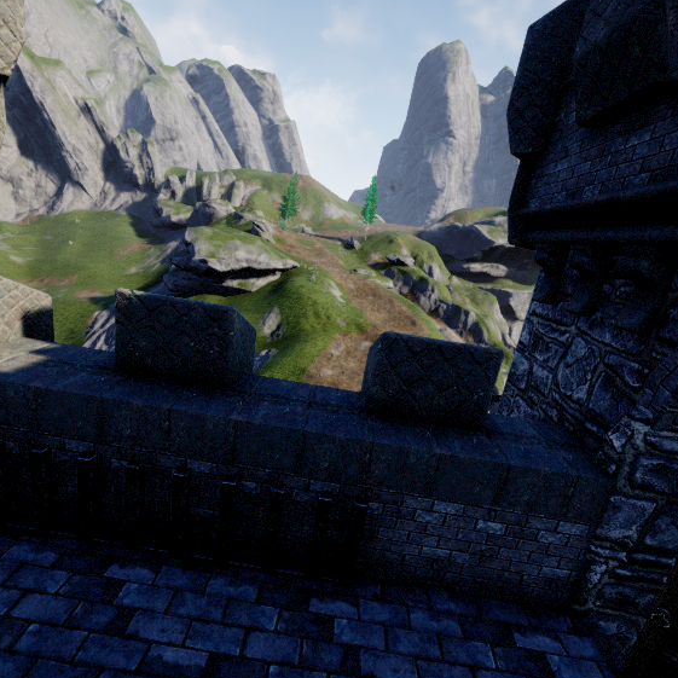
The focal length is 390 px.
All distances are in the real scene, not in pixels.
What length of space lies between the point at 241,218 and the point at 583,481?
6567 centimetres

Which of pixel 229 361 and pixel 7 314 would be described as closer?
pixel 229 361

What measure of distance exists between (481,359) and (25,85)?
10218 centimetres

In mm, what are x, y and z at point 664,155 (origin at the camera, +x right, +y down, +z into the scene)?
(2933, -1654, 3666)

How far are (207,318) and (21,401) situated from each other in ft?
6.78

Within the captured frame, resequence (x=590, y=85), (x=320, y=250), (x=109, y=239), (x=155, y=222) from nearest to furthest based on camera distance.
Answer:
(x=590, y=85)
(x=320, y=250)
(x=109, y=239)
(x=155, y=222)

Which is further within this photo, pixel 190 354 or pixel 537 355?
pixel 537 355

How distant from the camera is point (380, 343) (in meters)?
4.31

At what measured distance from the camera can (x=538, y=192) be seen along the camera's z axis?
6.04m

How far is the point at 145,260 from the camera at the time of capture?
2550 inches

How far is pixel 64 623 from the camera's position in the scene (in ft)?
10.7

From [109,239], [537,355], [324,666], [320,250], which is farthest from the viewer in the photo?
[109,239]

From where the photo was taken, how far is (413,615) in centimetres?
389

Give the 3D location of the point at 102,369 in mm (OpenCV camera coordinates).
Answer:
(-2809, 362, 4484)

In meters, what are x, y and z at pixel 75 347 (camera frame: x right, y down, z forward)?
(-3.48, 0.12, 5.00)

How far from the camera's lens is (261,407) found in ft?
13.7

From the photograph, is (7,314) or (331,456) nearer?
(331,456)

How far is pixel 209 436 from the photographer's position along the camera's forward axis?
3.92 metres

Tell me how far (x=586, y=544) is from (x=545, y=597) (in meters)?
0.80

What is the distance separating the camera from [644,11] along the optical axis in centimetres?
354

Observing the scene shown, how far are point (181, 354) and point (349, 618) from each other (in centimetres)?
330

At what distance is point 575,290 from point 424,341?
2.69m

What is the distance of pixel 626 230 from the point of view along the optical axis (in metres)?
4.08
